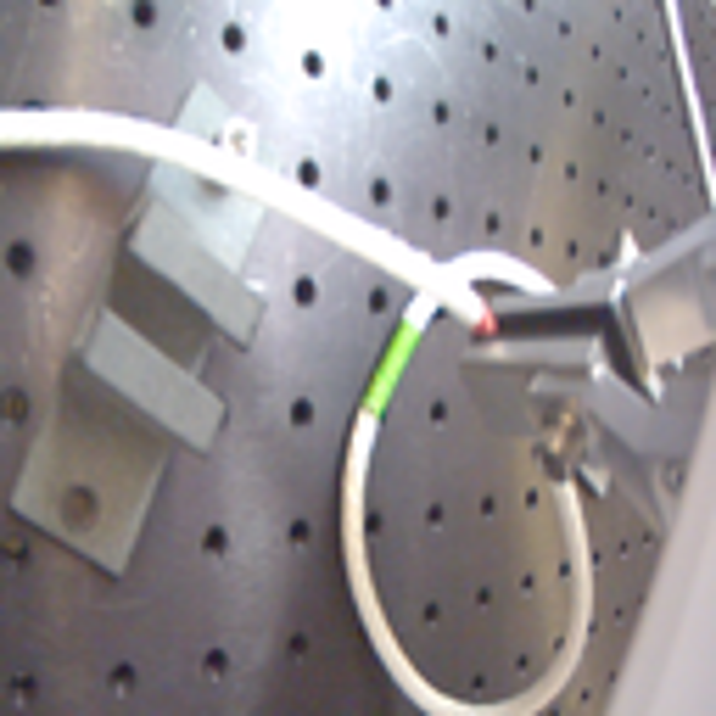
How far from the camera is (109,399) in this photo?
0.121 meters

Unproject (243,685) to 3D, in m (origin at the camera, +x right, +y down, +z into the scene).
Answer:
(-0.032, 0.064, 0.144)

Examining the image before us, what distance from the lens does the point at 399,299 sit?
0.571ft

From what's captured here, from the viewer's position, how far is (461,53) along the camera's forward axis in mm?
191

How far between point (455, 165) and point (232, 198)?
8.2cm

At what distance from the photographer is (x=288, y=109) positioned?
0.152 metres

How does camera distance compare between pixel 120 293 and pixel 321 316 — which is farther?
pixel 321 316

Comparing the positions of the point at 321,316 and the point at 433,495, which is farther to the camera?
the point at 433,495

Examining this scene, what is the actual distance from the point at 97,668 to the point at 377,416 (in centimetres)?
8.8

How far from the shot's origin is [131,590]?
0.127 m

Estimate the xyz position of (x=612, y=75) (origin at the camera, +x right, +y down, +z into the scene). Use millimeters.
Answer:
(119, -103, 252)

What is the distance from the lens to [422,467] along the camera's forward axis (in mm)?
179

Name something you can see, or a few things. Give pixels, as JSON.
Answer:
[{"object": "green band", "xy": [399, 355]}]

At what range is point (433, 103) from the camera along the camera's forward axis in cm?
18.3

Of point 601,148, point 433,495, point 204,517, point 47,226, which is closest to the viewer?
point 47,226

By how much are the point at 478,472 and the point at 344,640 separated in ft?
0.207

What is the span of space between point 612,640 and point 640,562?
34mm

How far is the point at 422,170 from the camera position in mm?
179
